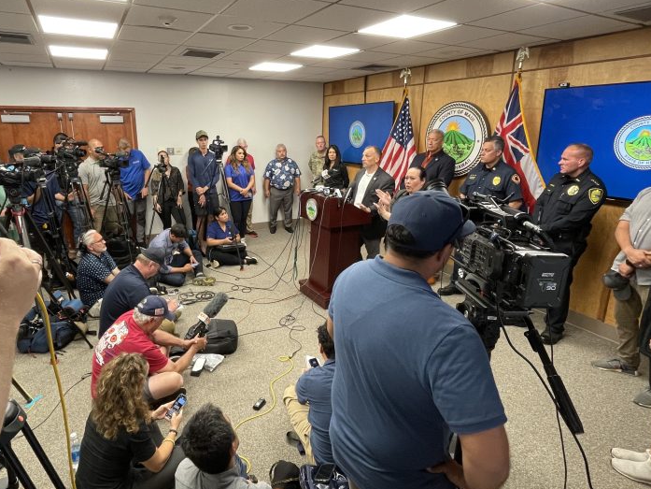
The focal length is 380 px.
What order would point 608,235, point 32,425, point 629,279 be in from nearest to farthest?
point 32,425 < point 629,279 < point 608,235

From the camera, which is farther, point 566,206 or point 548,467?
point 566,206

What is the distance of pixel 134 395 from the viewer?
161 centimetres

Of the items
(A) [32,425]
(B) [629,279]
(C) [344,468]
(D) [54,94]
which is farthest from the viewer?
(D) [54,94]

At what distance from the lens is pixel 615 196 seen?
3856 millimetres

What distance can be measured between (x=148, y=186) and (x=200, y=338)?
3620 mm

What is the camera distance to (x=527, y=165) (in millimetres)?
4356

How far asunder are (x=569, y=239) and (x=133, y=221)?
5462 mm

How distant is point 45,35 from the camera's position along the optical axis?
10.2 feet

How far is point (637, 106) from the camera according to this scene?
3.63 m

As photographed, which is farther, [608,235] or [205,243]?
[205,243]

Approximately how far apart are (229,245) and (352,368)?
4393 mm

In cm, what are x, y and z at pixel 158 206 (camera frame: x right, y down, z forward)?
(-254, -58, 536)

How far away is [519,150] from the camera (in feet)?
14.5

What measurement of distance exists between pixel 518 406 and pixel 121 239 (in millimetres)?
4524

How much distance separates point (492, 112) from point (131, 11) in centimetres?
402

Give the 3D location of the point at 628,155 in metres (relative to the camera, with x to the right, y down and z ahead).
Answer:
(2.58, -0.79, 3.73)

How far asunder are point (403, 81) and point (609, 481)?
4.99 metres

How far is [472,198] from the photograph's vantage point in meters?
1.87

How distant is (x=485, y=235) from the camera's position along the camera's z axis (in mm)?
1559

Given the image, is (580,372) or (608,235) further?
(608,235)

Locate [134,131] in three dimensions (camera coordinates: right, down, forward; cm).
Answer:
(-308, -182, 563)

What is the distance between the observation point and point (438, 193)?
128cm
